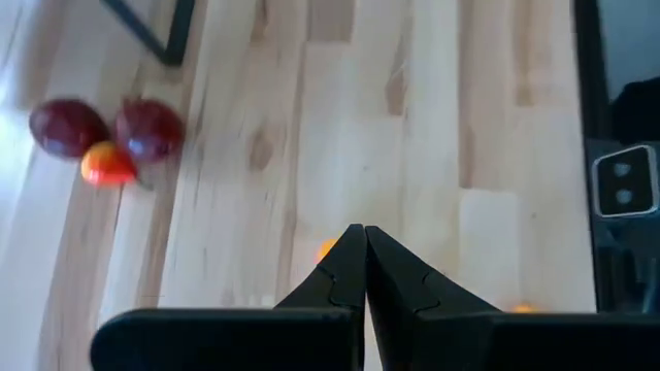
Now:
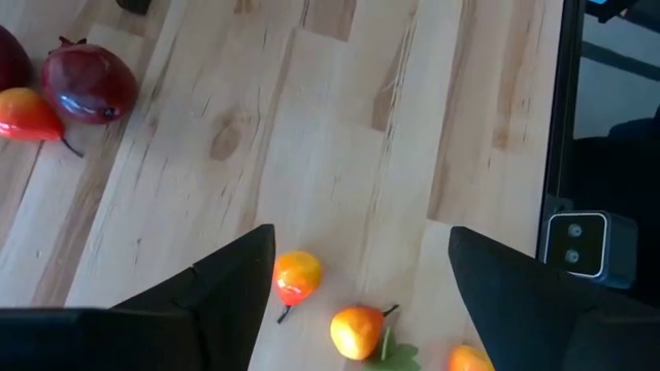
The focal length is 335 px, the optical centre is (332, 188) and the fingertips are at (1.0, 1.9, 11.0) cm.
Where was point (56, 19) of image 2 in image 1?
[118, 84]
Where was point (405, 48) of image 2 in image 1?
[408, 35]
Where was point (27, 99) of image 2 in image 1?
[107, 149]
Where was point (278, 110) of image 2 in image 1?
[302, 119]
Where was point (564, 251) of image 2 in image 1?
[615, 193]
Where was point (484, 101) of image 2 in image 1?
[498, 64]
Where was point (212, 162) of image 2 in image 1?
[253, 173]
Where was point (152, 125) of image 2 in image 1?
[199, 153]
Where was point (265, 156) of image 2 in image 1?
[297, 159]
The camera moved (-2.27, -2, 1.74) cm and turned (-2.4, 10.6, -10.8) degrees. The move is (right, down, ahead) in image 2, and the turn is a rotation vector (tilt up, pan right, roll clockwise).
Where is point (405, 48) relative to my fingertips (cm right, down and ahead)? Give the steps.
Same point in image 1: (408, 35)
Lens distortion: small
Without the rotation = (408, 35) rotated by (2.4, -10.6, 10.8) degrees = (374, 34)
Parallax in x = 374 - 405 = -31 px
Pixels from centre = 374 - 332 = 42 px
Depth = (focal length · move right - pixels from centre · move ahead) / parallax = (335 · (-2.27) - 42 · 1.74) / (-31) = (-760.45 - 73.08) / (-31) = -833.53 / (-31) = 26.9 cm
Right of the camera = (x - centre x) · depth / focal length = (405 - 332) · 26.9 / 335 = 5.9 cm
Down from the camera = (y - centre y) · depth / focal length = (48 - 188) · 26.9 / 335 = -11.2 cm
From the fingertips = (right, down, depth) - fingertips = (5.9, -11.2, 26.9) - (1.0, 1.9, 11.0) = (4.9, -13.1, 15.9) cm
Between the fingers? no
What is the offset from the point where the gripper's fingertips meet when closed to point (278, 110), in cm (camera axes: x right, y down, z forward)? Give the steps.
Same point in image 1: (302, 119)
Lens distortion: small
Without the rotation = (302, 119) rotated by (2.4, -10.6, 10.8) degrees = (253, 91)
Parallax in x = 253 - 278 = -25 px
Pixels from centre = 253 - 332 = -79 px
Depth = (focal length · move right - pixels from centre · move ahead) / parallax = (335 · (-2.27) - (-79) · 1.74) / (-25) = (-760.45 - (-137.46)) / (-25) = -622.99 / (-25) = 24.9 cm
Right of the camera = (x - centre x) · depth / focal length = (278 - 332) · 24.9 / 335 = -4.0 cm
Down from the camera = (y - centre y) · depth / focal length = (110 - 188) · 24.9 / 335 = -5.8 cm
From the fingertips = (right, down, depth) - fingertips = (-4.0, -5.8, 24.9) - (1.0, 1.9, 11.0) = (-5.0, -7.7, 13.9) cm
Between the fingers? no
